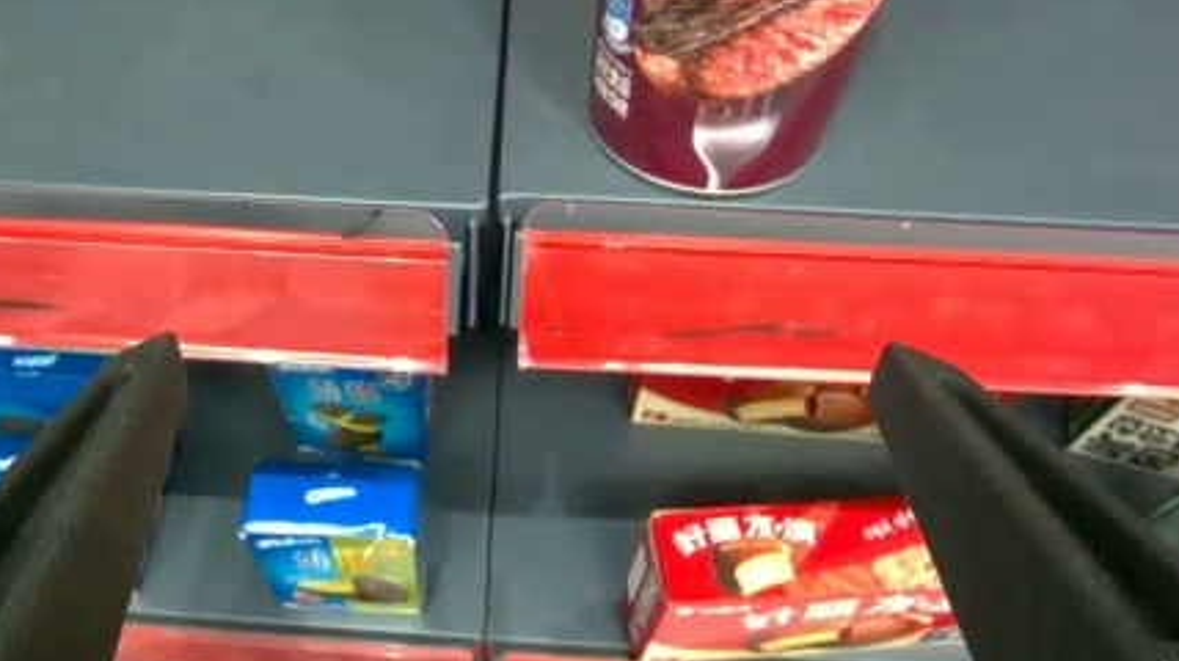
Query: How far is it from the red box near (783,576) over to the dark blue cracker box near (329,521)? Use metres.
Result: 0.24 metres.
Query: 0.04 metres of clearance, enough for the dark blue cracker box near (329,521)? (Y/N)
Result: N.
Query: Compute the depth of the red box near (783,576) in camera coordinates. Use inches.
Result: 19 inches.
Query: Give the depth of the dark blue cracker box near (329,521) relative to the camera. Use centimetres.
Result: 47 centimetres.
